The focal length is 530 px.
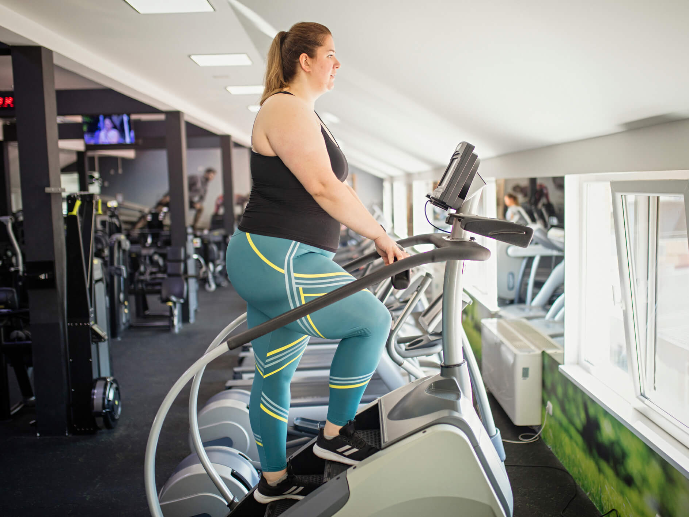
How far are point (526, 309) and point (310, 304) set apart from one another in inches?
182

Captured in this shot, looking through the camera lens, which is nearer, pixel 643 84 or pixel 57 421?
pixel 643 84

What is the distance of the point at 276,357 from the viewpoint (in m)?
1.73

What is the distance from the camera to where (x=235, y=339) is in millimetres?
1402

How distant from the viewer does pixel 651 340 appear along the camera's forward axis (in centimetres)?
228

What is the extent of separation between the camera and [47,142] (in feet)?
11.4

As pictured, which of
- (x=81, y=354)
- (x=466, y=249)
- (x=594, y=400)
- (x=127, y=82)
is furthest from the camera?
(x=127, y=82)

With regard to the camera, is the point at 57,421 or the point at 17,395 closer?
the point at 57,421

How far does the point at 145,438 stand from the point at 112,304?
2898mm

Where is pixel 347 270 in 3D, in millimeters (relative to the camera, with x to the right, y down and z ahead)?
(13, 54, 2463)

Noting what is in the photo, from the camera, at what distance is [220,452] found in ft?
7.84

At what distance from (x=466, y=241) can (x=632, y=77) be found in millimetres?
802

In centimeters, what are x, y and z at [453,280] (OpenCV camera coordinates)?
(36, 7, 174)

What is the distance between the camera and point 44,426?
11.5 ft

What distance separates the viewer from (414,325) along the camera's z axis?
5584mm

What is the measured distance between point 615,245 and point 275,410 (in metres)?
1.95

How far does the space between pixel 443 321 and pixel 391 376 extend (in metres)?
1.64

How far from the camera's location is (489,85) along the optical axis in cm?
240

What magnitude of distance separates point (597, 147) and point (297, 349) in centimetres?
163

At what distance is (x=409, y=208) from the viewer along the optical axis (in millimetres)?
9706

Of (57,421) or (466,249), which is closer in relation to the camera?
(466,249)

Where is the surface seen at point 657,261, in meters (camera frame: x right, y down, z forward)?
(1.33, 0.01, 2.19)

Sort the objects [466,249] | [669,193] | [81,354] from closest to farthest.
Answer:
[466,249]
[669,193]
[81,354]
